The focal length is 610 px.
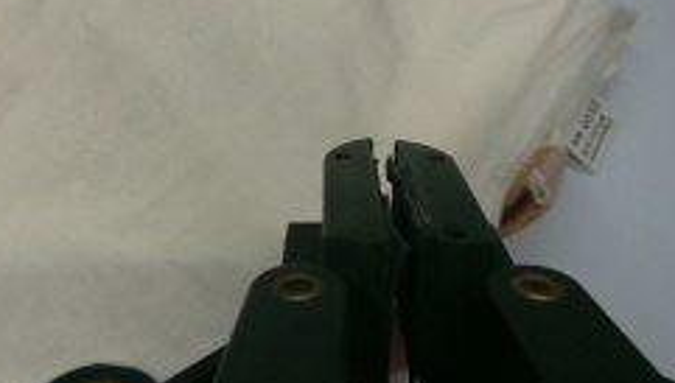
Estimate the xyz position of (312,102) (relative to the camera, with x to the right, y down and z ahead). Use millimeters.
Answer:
(-7, -24, 162)

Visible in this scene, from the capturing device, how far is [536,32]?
7.04 inches

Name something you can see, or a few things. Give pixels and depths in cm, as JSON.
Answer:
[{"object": "cloth", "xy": [88, 169], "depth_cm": 14.9}, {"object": "small label", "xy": [589, 129], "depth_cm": 16.8}]

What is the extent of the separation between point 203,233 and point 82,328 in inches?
1.31

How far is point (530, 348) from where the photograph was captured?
62 mm

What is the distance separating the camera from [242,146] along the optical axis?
0.510 ft

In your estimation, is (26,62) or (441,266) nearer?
(441,266)

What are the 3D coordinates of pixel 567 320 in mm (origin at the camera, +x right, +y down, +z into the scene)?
(25, 14, 67)

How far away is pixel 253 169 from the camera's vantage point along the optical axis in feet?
0.503

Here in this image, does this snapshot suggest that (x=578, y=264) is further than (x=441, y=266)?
Yes

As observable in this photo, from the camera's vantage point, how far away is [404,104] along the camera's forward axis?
165mm

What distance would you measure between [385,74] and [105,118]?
75mm

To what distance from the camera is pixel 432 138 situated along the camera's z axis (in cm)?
16.1

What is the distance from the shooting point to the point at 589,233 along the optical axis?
0.513ft

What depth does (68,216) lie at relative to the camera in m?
0.144

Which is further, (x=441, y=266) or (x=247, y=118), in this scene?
(x=247, y=118)

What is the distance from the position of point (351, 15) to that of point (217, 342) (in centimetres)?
9.8
